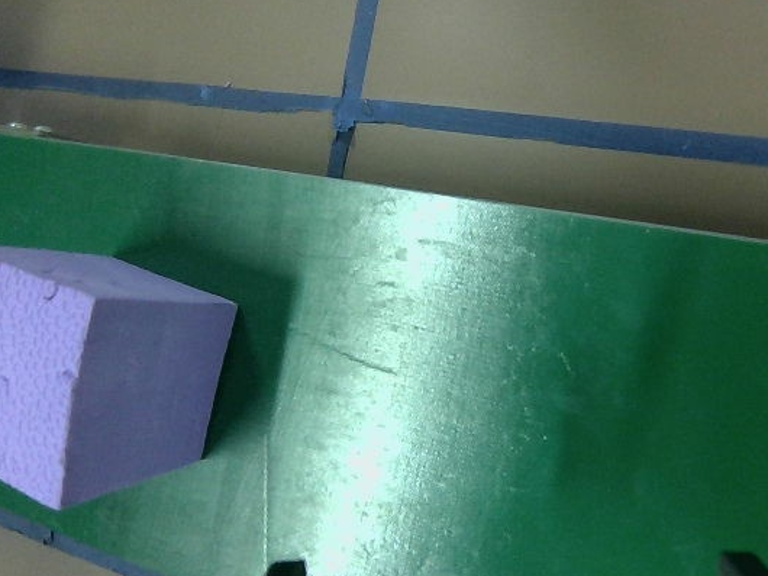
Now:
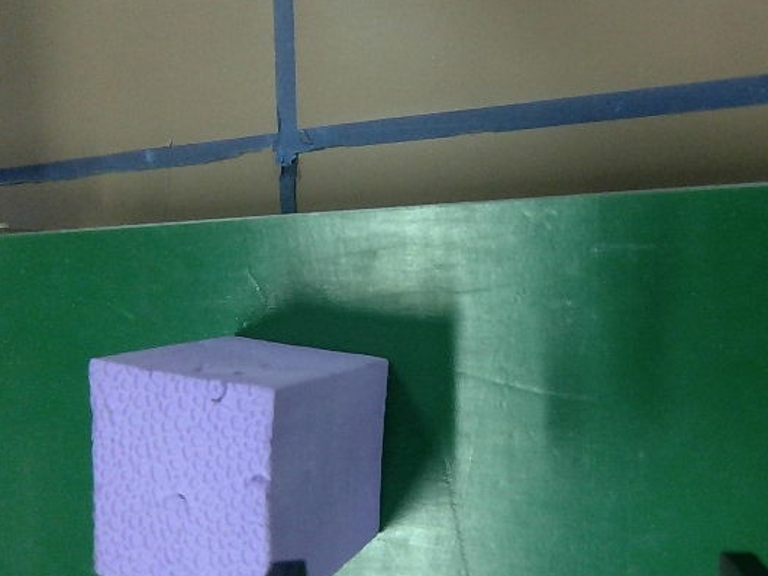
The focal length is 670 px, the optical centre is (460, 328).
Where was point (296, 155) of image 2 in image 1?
[354, 124]
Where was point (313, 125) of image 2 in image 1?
[378, 98]
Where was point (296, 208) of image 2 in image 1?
[342, 175]
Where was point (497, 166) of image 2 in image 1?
[553, 177]
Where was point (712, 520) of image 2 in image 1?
[706, 565]
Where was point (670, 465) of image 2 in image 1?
[676, 504]
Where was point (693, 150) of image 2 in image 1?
[749, 202]
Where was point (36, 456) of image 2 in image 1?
hidden
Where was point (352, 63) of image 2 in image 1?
[430, 45]
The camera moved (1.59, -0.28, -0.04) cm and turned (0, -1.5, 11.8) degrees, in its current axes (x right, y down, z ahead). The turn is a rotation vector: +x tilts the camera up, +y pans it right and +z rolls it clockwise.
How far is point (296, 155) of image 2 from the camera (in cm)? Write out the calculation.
Same point in image 1: (354, 124)
Lens distortion: small
With the camera's turn undone = (354, 124) rotated by (0, 1.5, -11.8) degrees = (333, 149)
Parallax in x = 333 - 296 = 37 px
Pixels from centre = 333 - 460 = -127 px
Depth = (focal length · move right - pixels from centre · move ahead) / parallax = (670 · 1.59 - (-127) · (-0.04)) / 37 = (1065.3 - 5.08) / 37 = 1060.22 / 37 = 28.7 cm
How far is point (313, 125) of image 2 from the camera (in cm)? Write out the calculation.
Same point in image 1: (378, 98)
Lens distortion: small
With the camera's turn undone = (378, 98) rotated by (0, 1.5, -11.8) degrees = (351, 119)
Parallax in x = 351 - 313 = 38 px
Pixels from centre = 351 - 460 = -109 px
Depth = (focal length · move right - pixels from centre · move ahead) / parallax = (670 · 1.59 - (-109) · (-0.04)) / 38 = (1065.3 - 4.36) / 38 = 1060.94 / 38 = 27.9 cm
